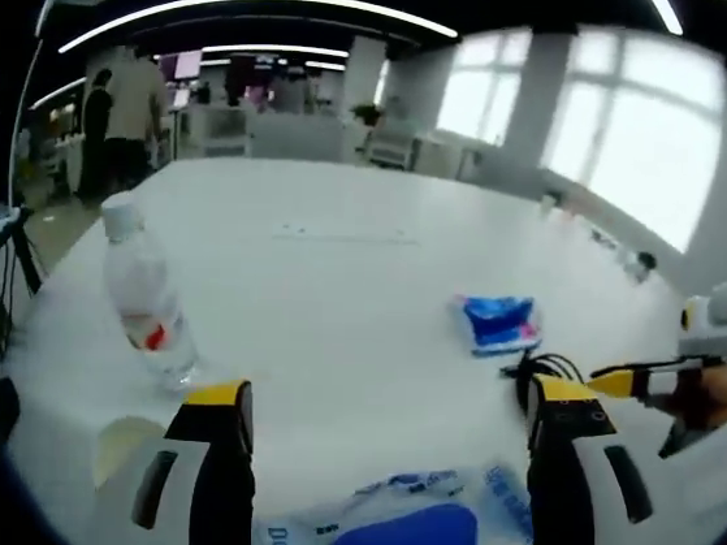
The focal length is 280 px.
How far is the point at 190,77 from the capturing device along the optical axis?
2.078 meters

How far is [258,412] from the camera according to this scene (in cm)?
21.2

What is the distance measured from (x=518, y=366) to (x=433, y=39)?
17.774 ft

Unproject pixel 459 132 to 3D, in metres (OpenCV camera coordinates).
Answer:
(1.347, -2.002, 3.407)

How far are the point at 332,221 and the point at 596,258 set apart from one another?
0.941 metres

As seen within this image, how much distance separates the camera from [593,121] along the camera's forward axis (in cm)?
151.7

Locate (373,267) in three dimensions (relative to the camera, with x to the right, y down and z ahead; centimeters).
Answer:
(1.7, -0.8, 44.1)

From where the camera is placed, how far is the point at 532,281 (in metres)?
0.498

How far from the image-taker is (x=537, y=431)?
2.74 inches

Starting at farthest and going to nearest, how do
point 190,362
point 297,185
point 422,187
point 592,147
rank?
point 592,147 → point 422,187 → point 297,185 → point 190,362

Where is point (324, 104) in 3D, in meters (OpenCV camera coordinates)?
(-0.806, -3.228, 4.616)

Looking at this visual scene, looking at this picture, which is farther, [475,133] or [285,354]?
[475,133]

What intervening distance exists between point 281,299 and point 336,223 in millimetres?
255

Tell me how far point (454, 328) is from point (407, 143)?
307.0 centimetres

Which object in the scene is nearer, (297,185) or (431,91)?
(297,185)

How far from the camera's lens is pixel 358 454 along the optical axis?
0.197 meters

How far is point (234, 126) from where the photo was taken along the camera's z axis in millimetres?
2402

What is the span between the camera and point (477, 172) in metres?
3.007

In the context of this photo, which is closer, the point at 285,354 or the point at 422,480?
the point at 422,480

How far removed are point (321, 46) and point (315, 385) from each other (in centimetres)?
588.3

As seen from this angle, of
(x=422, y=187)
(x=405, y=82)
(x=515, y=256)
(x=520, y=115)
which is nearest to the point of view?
(x=515, y=256)

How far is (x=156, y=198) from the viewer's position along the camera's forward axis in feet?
1.741

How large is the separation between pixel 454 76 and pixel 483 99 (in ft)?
2.970
